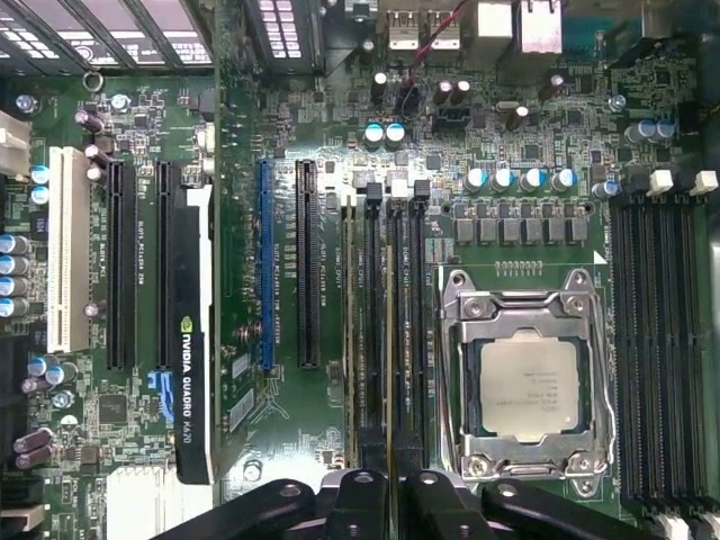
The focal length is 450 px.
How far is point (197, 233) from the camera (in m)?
0.130
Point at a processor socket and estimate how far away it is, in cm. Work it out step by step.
Location: (529, 388)
Endpoints: (440, 383), (608, 383)
Span in pixels = 608 - 440 = 168 px
Actual span: about 7.5 cm
Depth = focal length * actual span / span in pixels = 450 * 7.5 / 168 = 20.1 cm
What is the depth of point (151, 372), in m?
0.182
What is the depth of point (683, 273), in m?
0.200
